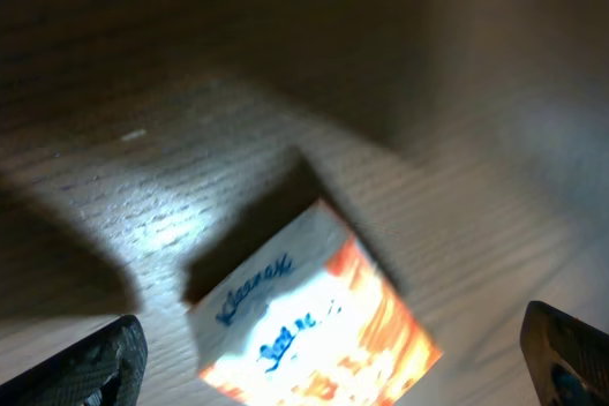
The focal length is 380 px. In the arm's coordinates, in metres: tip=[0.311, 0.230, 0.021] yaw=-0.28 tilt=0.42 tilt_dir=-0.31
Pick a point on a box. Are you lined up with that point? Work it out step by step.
Box: at (316, 346)
Going straight down, the gripper lands at: (316, 330)
Gap right in the picture: about 0.000 m
Gap up in the picture: about -0.006 m
Picture right, in the arm's axes = (cos(yaw), sin(yaw)) = (cos(-0.28), sin(-0.28)) = (0.961, -0.276)
Picture up, in the arm's axes = (-sin(yaw), cos(yaw)) = (0.276, 0.961)
Move = gap right * picture right + gap up * picture up = 0.000 * (0.961, -0.276) + (-0.006) * (0.276, 0.961) = (-0.002, -0.006) m
New position = tip + move = (0.311, 0.230) + (-0.002, -0.006) = (0.309, 0.224) m
Distance to move = sqrt((-0.002)^2 + (-0.006)^2) = 0.006 m
Lined up (within 0.02 m)? 0.006 < 0.02, so yes
